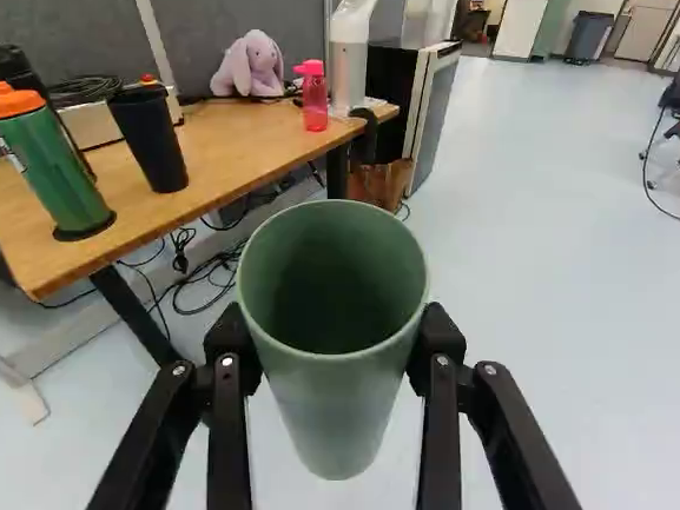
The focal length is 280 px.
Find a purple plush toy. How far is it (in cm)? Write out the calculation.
Location: (249, 65)
Endpoints: (221, 63), (283, 64)
Size in pixels = sqrt((283 - 221)^2 + (64 - 63)^2) = 62 px
Real size ≈ 21.5 cm
Distance from the camera = focal length * real size / size in pixels = 280 * 21.5 / 62 = 97.1 cm
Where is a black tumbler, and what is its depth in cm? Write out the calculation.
Location: (149, 139)
Endpoints: (129, 148), (173, 128)
Size in pixels = sqrt((173 - 129)^2 + (148 - 128)^2) = 48 px
Real size ≈ 8.2 cm
Distance from the camera = focal length * real size / size in pixels = 280 * 8.2 / 48 = 47.8 cm
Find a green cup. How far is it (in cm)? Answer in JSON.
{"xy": [334, 403], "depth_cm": 10.9}
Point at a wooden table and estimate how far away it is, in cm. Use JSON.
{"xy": [232, 144], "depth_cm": 72.6}
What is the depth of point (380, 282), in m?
0.158
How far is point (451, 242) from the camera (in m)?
1.459
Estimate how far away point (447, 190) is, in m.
1.859
